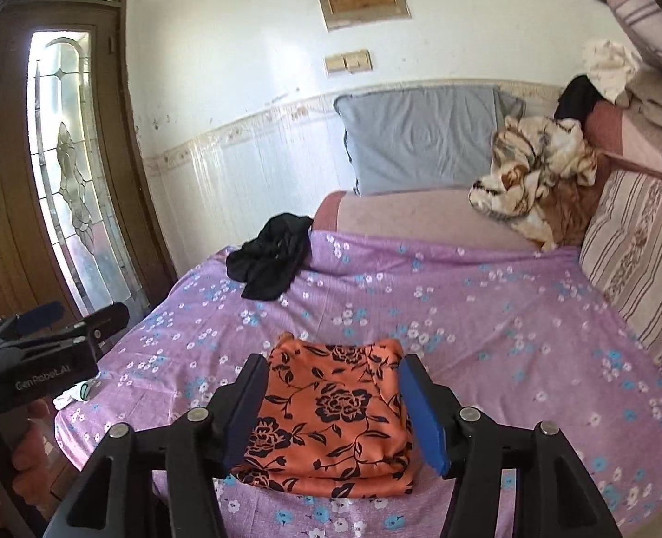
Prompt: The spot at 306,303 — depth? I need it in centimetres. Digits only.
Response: 72.3

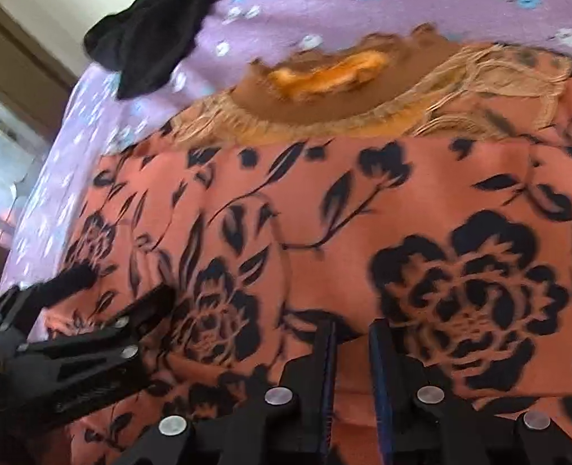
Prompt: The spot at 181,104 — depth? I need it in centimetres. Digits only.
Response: 32.2

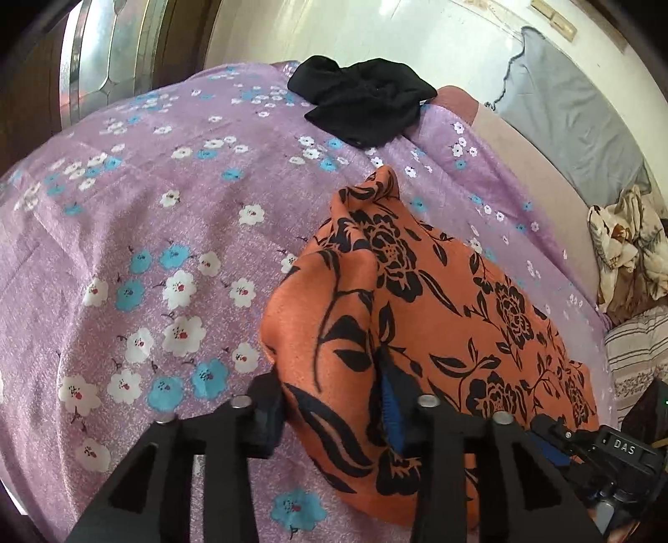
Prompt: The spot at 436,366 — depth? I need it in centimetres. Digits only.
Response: 15.2

